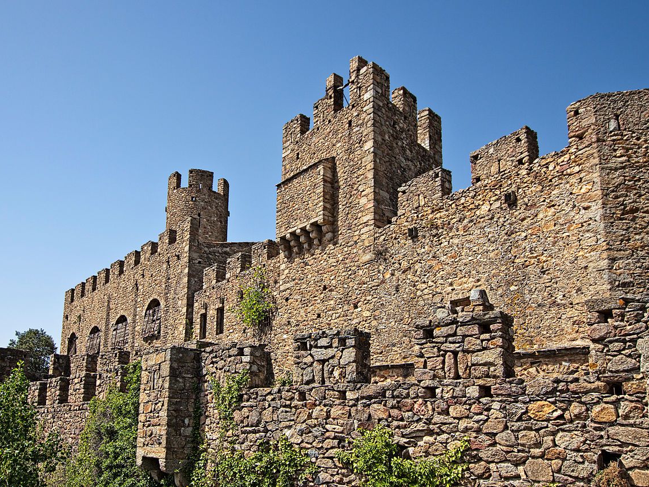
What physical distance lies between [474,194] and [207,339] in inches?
480

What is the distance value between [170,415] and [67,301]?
30.5 metres

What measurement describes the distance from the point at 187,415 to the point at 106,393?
14.6 feet

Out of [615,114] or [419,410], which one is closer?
[419,410]

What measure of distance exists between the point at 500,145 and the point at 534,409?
8671 mm

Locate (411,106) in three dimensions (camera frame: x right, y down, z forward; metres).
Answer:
(2.57, -4.06, 19.63)

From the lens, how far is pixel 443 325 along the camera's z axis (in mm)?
8343

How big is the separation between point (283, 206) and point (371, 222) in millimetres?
3367

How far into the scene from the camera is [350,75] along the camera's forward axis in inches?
746

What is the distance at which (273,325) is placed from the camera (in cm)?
1944

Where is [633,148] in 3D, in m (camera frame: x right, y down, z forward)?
(5.78, -1.78, 12.49)

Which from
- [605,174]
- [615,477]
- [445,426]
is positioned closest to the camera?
[615,477]

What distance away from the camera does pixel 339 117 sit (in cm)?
1883

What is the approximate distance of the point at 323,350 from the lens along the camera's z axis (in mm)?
9479

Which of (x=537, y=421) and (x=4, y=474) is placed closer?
(x=537, y=421)

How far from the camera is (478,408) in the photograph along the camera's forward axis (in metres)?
7.64

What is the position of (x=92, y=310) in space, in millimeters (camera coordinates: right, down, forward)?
(-12571, 3614, 35397)

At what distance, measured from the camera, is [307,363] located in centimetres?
966

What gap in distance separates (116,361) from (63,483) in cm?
290

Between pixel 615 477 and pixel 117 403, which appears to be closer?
pixel 615 477

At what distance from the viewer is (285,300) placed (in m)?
19.2

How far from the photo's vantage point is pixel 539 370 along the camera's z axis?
481 inches

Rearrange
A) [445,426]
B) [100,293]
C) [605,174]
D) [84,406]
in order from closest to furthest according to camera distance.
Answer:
[445,426] < [605,174] < [84,406] < [100,293]
